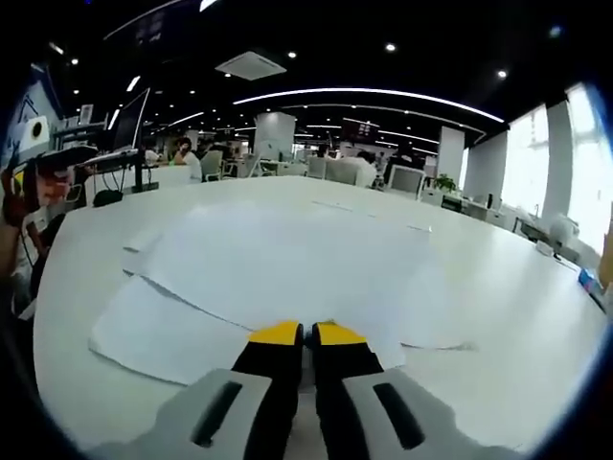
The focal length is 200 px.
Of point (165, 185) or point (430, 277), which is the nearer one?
point (430, 277)

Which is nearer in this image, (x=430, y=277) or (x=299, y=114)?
(x=430, y=277)

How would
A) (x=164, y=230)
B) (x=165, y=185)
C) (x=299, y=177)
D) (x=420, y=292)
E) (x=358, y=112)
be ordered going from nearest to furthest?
(x=420, y=292) → (x=164, y=230) → (x=299, y=177) → (x=165, y=185) → (x=358, y=112)

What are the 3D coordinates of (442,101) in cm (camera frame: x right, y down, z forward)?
(270.2, -262.0, 266.3)

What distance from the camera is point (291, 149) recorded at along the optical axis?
5212mm

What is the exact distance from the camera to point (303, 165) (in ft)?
12.56

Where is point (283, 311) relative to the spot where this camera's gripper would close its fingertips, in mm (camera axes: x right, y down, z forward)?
(-29, 2, 12)

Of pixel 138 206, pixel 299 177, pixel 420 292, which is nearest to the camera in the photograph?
pixel 420 292

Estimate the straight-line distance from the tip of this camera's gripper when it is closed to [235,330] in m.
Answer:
0.06

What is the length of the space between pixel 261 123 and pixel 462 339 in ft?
19.09

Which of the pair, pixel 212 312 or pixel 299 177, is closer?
pixel 212 312

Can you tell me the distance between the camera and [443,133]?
13.422 ft

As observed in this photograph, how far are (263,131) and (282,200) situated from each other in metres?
5.30

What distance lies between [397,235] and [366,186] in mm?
2070

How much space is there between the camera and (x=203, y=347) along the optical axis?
9.6 centimetres

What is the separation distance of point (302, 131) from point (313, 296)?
5805 millimetres

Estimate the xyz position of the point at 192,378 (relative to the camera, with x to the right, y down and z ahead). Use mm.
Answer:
(-61, 78, 74)

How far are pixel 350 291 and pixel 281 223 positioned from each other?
18.5 cm

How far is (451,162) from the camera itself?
424.8cm

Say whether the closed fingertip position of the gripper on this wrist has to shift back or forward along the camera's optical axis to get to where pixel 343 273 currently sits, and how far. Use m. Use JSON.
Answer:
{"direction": "forward", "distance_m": 0.073}

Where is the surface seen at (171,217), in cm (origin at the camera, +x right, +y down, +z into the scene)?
(-24.0, -2.8, 30.1)

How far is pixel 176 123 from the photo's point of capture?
450.4 cm

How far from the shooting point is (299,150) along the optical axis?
526.5 cm

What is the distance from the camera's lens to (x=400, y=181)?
85.42 inches

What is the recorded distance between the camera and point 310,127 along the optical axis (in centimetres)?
515.9

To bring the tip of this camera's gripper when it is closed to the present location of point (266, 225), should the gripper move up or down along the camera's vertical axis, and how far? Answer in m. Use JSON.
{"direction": "up", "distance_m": 0.067}

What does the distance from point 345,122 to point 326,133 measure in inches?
104.10
